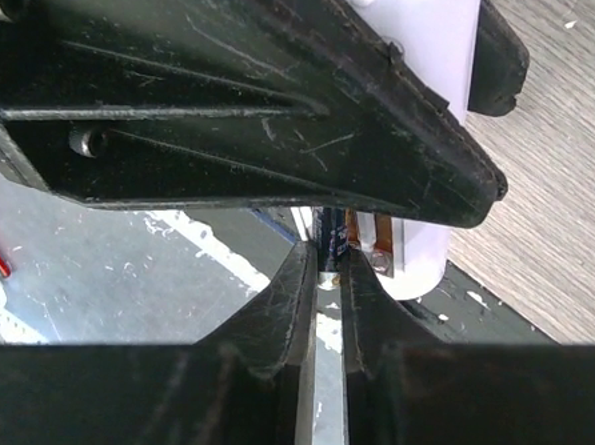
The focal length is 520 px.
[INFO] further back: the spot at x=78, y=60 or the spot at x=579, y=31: The spot at x=579, y=31.
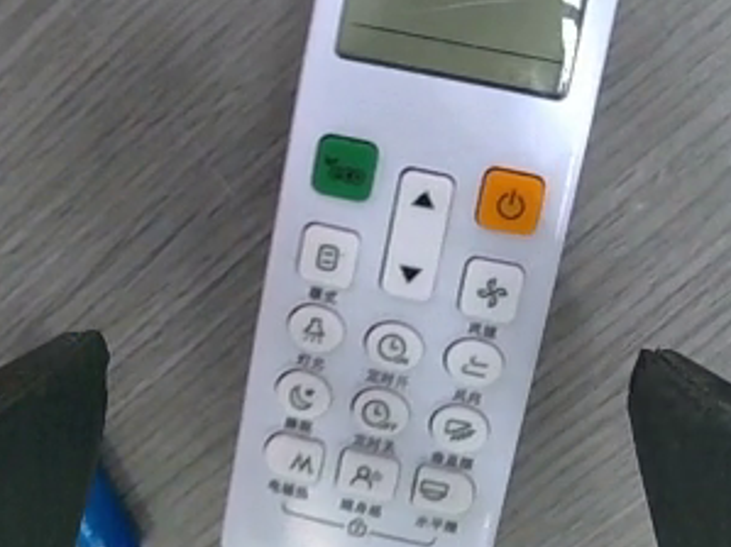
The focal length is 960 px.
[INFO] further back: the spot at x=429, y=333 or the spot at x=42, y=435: The spot at x=429, y=333.
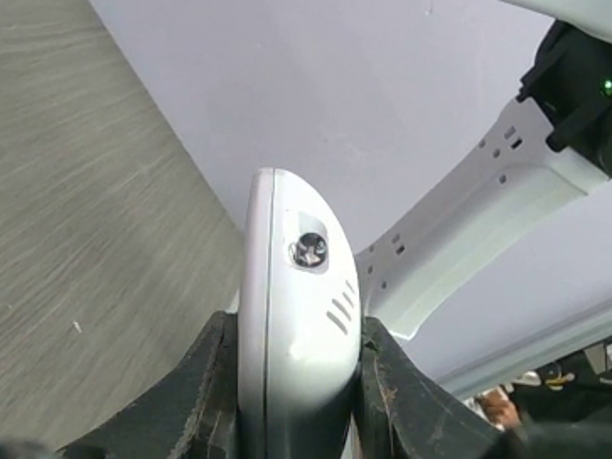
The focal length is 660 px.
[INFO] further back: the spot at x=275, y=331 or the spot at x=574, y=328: The spot at x=574, y=328.
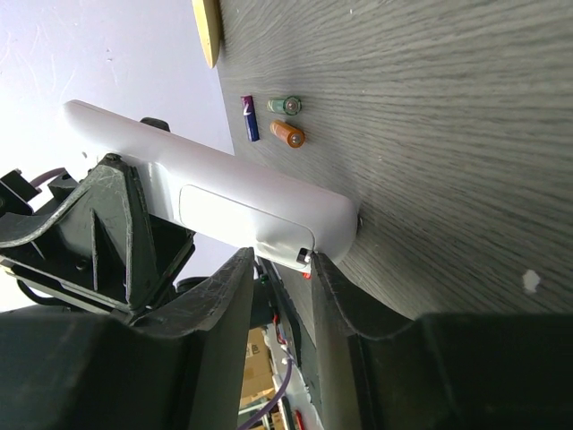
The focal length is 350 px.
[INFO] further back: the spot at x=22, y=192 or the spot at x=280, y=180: The spot at x=22, y=192.
